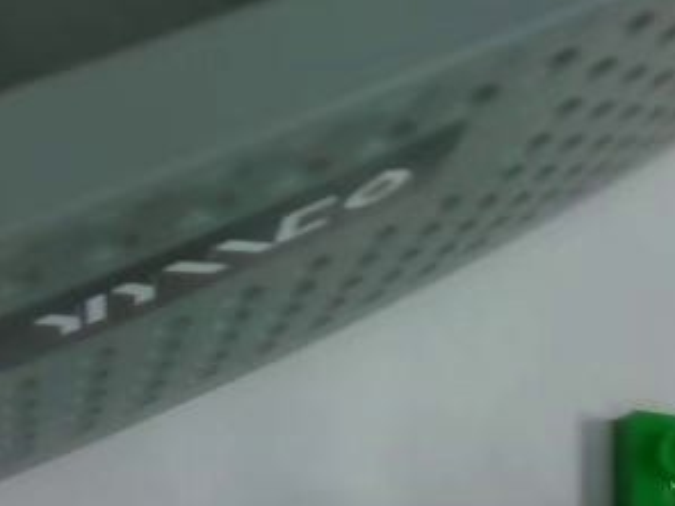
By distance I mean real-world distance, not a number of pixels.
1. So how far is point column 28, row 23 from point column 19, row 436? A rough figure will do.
107mm
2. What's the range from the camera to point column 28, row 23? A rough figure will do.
277mm
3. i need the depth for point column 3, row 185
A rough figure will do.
99mm
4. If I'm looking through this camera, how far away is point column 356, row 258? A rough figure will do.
199mm
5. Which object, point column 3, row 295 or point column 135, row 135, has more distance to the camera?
point column 3, row 295
